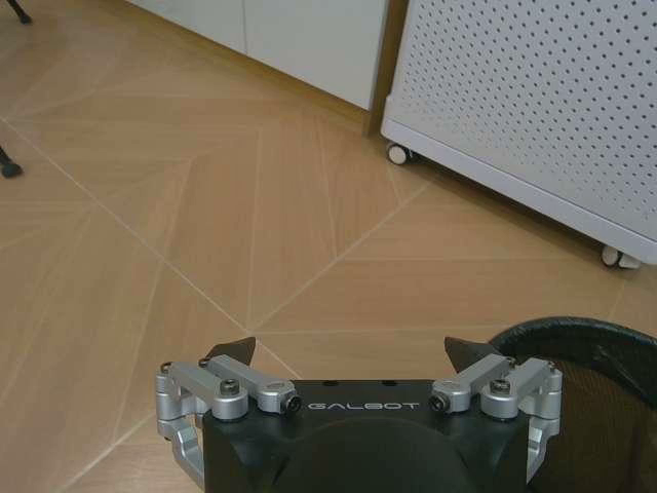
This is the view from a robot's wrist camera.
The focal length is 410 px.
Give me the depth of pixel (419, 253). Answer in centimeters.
around 71.2 centimeters
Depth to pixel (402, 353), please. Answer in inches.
around 22.5 inches
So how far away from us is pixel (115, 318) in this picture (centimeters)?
around 56.9 centimeters
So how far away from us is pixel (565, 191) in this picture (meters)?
around 0.677 meters
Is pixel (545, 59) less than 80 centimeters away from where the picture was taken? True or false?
true
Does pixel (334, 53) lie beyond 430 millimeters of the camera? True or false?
true
